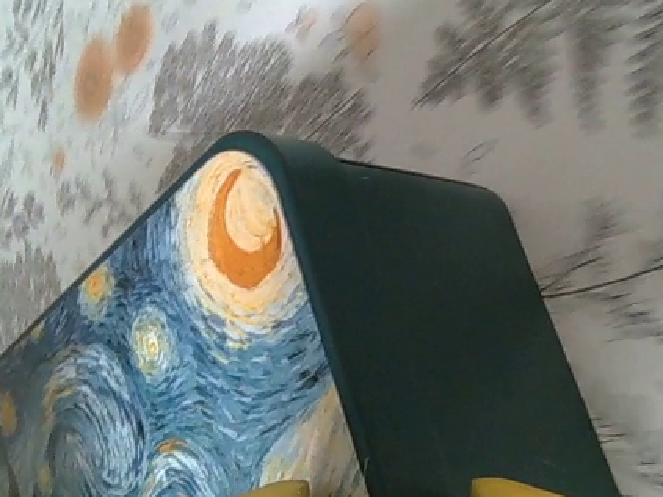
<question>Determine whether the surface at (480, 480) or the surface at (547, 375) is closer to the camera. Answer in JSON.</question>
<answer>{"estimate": "surface at (480, 480)"}</answer>
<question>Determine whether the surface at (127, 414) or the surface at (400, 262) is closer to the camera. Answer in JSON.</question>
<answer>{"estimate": "surface at (400, 262)"}</answer>
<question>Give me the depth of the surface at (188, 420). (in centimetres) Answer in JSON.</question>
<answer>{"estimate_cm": 11.5}</answer>
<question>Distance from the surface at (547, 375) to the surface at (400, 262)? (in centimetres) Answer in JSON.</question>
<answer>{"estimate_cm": 4.7}</answer>
